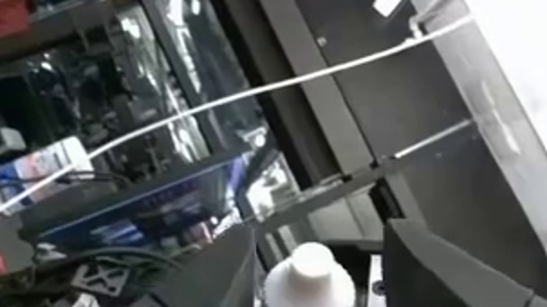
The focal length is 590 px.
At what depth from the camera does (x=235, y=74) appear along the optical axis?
310.1 centimetres

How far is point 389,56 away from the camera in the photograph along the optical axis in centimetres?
301.6

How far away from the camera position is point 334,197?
291.0 centimetres

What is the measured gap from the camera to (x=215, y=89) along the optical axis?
3.074 metres

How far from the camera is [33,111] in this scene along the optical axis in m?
3.028

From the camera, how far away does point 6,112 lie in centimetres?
301.3

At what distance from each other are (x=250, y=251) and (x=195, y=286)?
0.015m

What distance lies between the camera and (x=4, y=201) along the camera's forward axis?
3.823 feet

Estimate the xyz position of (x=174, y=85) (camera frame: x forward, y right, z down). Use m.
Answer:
(3.093, -0.528, -0.359)

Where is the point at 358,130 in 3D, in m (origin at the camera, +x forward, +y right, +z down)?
(2.959, 0.425, -0.114)

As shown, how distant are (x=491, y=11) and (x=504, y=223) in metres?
1.078

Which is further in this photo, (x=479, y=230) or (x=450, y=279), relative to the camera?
(x=479, y=230)

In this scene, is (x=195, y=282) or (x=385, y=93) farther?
(x=385, y=93)

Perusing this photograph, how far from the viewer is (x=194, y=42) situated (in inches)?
121.52

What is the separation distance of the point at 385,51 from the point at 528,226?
1.161 meters

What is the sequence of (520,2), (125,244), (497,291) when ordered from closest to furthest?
(497,291) → (125,244) → (520,2)

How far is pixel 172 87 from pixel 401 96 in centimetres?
119.4

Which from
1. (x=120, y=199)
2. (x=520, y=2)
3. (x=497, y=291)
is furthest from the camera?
(x=520, y=2)

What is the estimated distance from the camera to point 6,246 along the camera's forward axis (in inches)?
43.14

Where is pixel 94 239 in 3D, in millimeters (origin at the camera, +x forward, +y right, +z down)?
(997, -308, 147)

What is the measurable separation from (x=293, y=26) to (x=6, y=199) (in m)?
2.057

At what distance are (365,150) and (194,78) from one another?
37.72 inches

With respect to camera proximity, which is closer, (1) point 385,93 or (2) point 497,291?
(2) point 497,291
